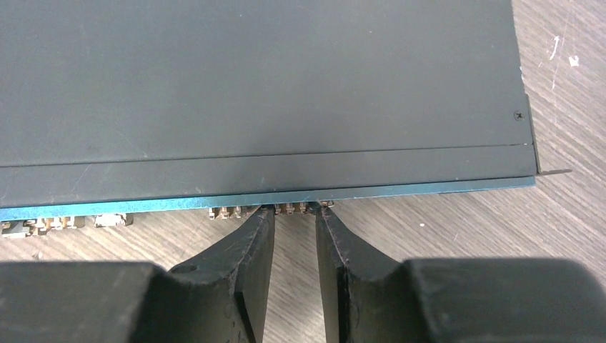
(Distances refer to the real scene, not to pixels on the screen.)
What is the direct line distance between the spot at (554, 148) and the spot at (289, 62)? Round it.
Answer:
About 0.19 metres, straight-line.
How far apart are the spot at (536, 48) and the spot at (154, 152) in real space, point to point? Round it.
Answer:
0.25 metres
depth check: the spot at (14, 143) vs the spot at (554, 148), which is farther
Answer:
The spot at (554, 148), by depth.
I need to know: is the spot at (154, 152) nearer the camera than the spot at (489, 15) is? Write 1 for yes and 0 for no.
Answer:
1
